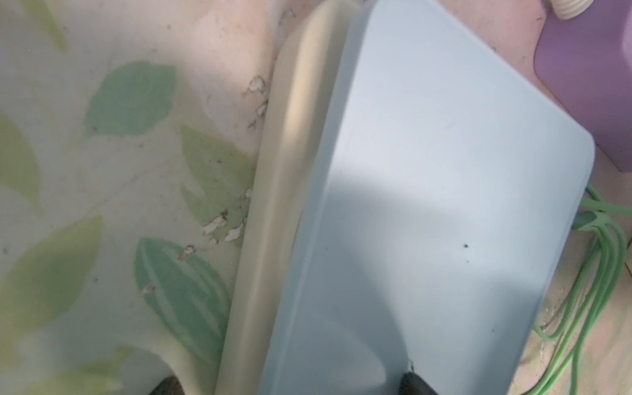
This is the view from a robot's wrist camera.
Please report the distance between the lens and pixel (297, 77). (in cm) About 7.7cm.
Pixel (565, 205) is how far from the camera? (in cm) About 12.8cm.
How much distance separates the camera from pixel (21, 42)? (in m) About 0.061m.
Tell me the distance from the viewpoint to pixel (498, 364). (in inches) About 4.7in.
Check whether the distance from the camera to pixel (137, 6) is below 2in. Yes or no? No.
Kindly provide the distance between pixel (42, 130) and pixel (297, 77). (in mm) About 66mm.
